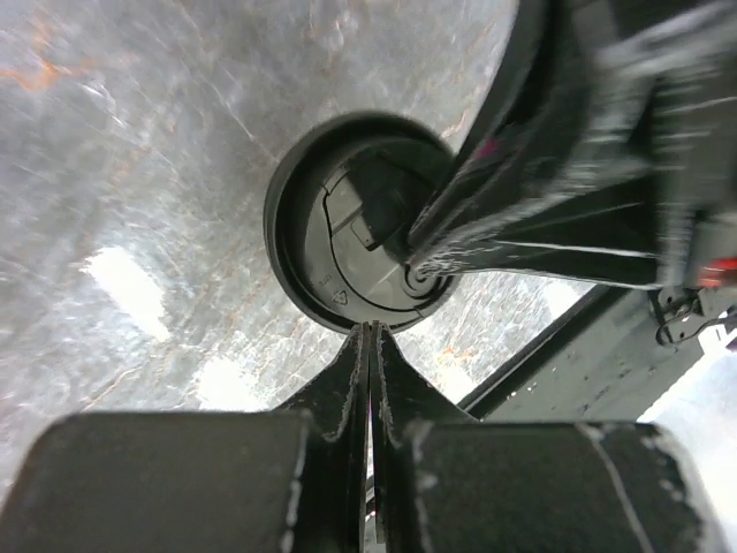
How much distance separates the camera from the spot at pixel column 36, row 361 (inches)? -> ~9 in
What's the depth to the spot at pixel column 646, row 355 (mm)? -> ~384 mm
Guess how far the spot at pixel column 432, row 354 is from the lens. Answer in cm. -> ~31 cm
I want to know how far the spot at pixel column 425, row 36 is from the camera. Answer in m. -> ~0.27 m
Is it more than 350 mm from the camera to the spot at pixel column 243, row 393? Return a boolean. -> false
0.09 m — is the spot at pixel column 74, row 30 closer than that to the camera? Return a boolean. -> false
